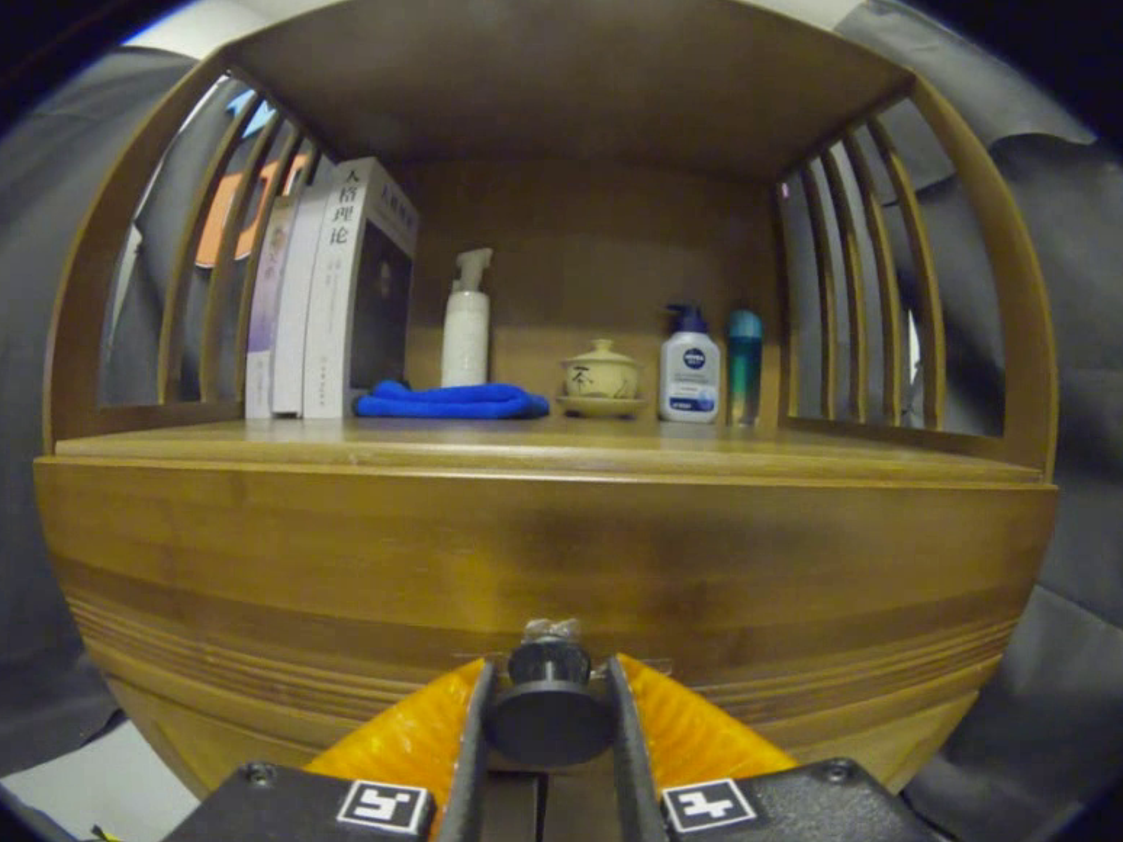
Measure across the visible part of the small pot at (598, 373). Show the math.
Real size ≈ 6.7 cm
Opposite edges: (565, 369), (639, 369)
Size in pixels = 639 - 565 = 74 px
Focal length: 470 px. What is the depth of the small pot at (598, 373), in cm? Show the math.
Distance = focal length · real size / size in pixels = 470 · 6.7 / 74 = 42.6 cm
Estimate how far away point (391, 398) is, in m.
0.351
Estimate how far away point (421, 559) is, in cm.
13.8
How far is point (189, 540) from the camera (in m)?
0.134
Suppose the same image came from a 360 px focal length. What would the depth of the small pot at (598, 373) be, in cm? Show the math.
Distance = focal length · real size / size in pixels = 360 · 6.7 / 74 = 32.6 cm
